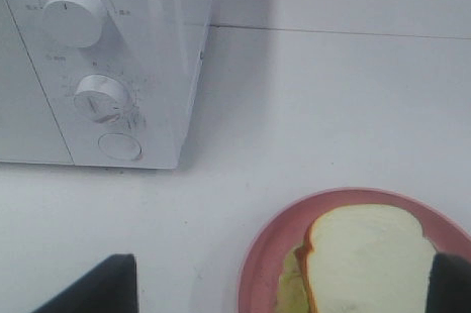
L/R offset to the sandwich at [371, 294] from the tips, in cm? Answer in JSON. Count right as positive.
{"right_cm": 6.5}
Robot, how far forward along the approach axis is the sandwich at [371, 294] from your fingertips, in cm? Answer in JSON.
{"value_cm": 19.6}
